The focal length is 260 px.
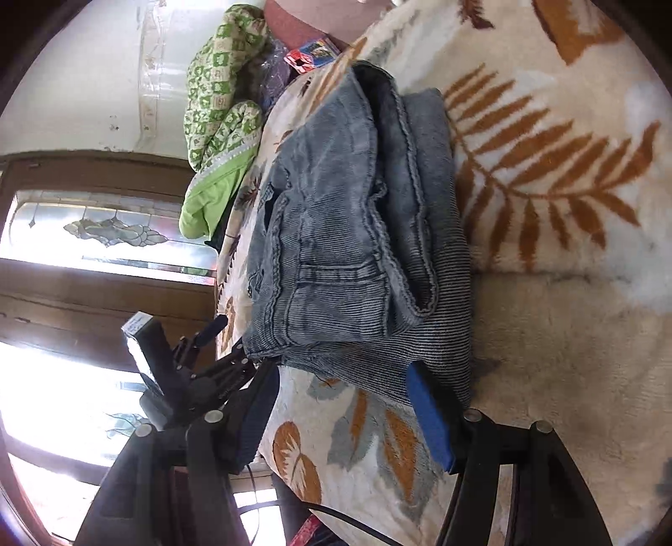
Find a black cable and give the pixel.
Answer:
(349,521)

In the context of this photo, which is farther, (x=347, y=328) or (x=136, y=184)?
(x=136, y=184)

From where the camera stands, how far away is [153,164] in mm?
863

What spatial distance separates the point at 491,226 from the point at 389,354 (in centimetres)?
8.1

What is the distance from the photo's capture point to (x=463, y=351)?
3.92 inches

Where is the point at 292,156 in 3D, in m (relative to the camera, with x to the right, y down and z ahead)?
(-0.038, -0.109, 0.178)

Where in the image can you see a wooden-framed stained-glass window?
(109, 231)

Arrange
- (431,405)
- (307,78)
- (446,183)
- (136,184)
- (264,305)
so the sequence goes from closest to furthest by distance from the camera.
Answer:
(431,405)
(446,183)
(264,305)
(307,78)
(136,184)

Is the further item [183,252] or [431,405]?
[183,252]

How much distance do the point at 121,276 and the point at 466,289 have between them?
1.197m

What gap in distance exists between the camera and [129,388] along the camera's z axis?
770 mm

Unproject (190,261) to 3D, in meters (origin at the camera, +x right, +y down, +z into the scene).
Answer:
(-0.667, -0.154, 1.000)

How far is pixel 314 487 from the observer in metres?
0.194

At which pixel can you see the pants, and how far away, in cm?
[353, 235], 13.9 cm

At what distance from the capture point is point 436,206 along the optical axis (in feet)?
0.348

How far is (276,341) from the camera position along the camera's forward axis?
0.168m

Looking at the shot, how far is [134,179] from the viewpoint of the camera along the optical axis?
0.815m

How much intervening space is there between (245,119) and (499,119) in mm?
561

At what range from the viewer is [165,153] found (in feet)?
2.887
